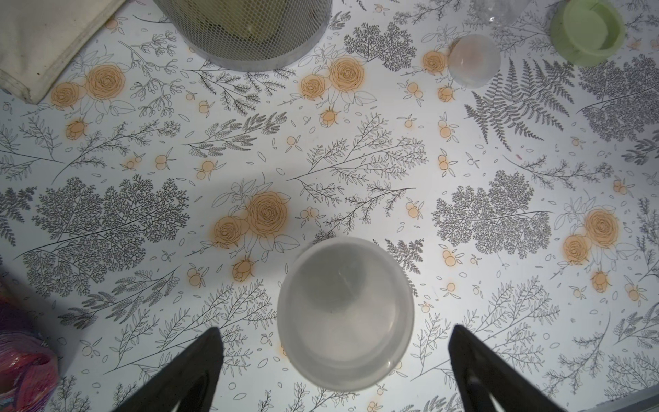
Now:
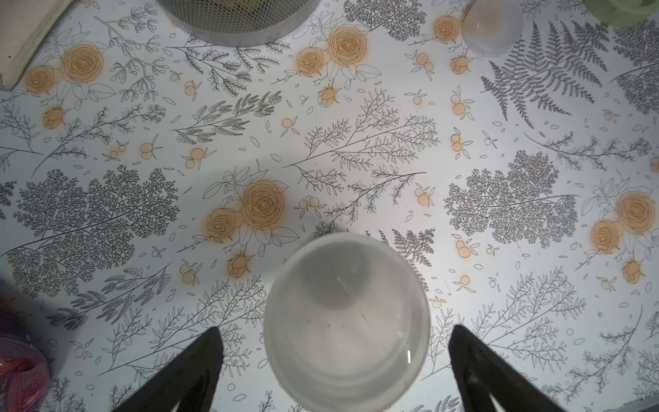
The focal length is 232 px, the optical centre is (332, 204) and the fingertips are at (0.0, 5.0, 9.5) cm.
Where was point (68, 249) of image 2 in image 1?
[82, 251]
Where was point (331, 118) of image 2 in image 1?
[331, 137]
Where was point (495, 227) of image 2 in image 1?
[478, 238]
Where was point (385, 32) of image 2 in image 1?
[380, 63]
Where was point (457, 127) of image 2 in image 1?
[443, 148]
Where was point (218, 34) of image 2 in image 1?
[231, 61]
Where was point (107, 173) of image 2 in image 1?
[123, 182]
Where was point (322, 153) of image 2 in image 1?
[322, 168]
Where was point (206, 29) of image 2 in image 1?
[220, 56]
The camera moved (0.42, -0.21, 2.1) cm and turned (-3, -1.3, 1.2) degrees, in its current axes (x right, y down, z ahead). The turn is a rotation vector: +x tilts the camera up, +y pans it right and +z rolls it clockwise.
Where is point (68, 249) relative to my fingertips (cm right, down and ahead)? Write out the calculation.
In image 1: (82, 251)
Lens distortion: small
With the camera's turn undone = (82, 251) rotated by (3, 1.3, -1.2) degrees = (96, 243)
Disparity in x = 96 − 68 = 28 px
Pixels from centre = 96 − 332 = -236 px
Depth = (focal length × move right − pixels from centre × move ahead) / disparity = (232 × 0.42 − (-236) × 2.1) / 28 = (97.44 − (-495.6)) / 28 = 593.04 / 28 = 21.2 cm
Right of the camera ≈ -24.3 cm
Down from the camera ≈ 3.8 cm
From the fingertips = (right, down, depth) − fingertips = (-24.3, 3.8, 21.2) − (0.0, 5.0, 9.5) = (-24.3, -1.2, 11.7) cm
Would closing now pinch that exact spot? no
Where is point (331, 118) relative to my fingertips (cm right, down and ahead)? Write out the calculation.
In image 1: (331, 137)
Lens distortion: small
With the camera's turn undone = (331, 137) rotated by (3, 1.3, -1.2) degrees = (335, 124)
Disparity in y = 124 − 118 = 6 px, too small to triangulate
Depth by eye ≈ 22.9 cm
Right of the camera ≈ -0.2 cm
Down from the camera ≈ -8.0 cm
From the fingertips = (right, down, depth) − fingertips = (-0.2, -8.0, 22.9) − (0.0, 5.0, 9.5) = (-0.2, -13.0, 13.4) cm
Would closing now pinch that exact spot? no
